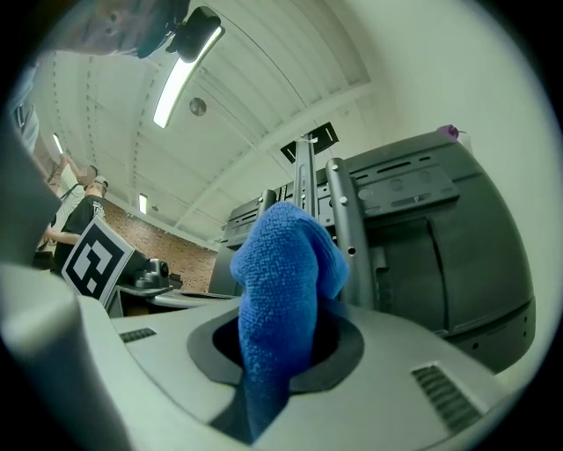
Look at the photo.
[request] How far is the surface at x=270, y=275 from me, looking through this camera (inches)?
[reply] ~2.4 inches
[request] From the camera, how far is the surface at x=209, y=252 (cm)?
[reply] ~422.8 centimeters
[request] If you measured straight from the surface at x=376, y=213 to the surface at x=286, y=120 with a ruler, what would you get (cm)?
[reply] ~152.4 centimeters
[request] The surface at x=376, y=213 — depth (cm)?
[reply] ~20.9 centimeters
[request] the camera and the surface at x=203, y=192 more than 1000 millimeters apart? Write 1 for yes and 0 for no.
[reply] 1
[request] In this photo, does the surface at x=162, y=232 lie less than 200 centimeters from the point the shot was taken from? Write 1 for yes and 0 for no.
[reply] 0
